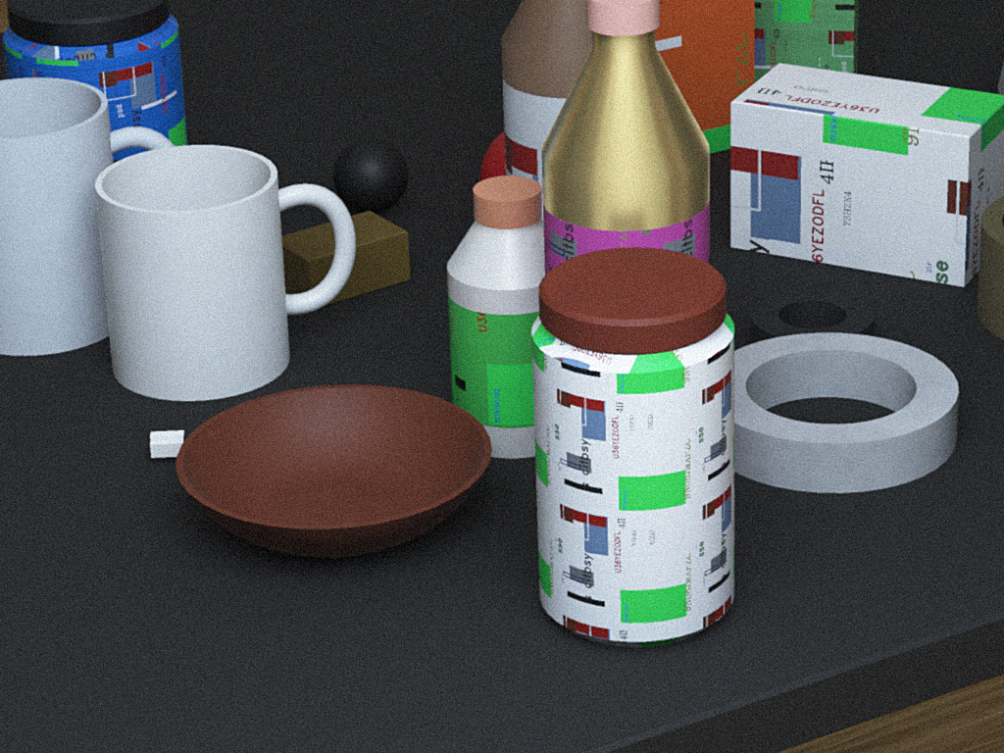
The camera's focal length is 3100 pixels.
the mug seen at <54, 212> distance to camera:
1.47 meters
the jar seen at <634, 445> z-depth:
1.18 meters
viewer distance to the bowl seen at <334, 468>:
1.37 meters
